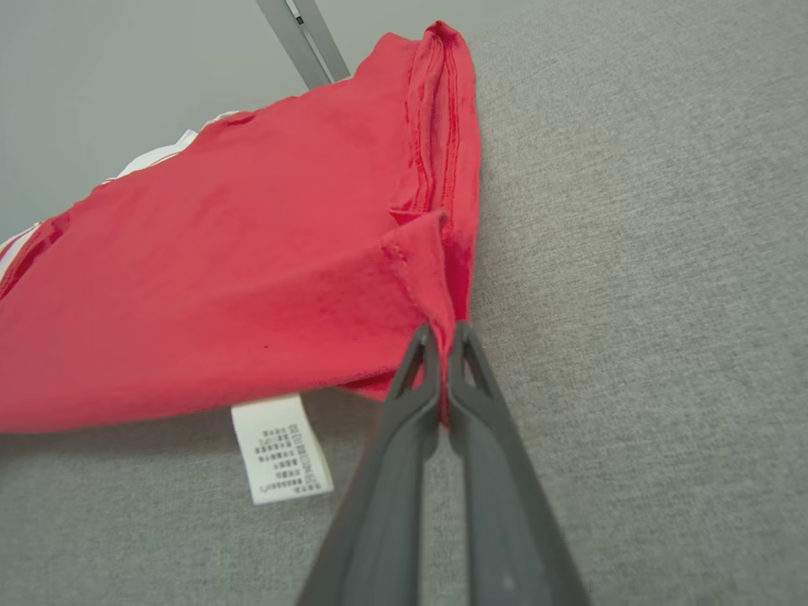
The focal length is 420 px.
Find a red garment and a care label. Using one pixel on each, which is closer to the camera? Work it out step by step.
Red garment: pixel (242, 305), depth ≈ 16.8 cm
Care label: pixel (287, 468), depth ≈ 12.0 cm
Depths: 12.0 < 16.8
Closer: care label
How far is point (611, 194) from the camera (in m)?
0.170
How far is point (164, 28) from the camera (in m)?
0.616
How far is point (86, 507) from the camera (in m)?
0.184
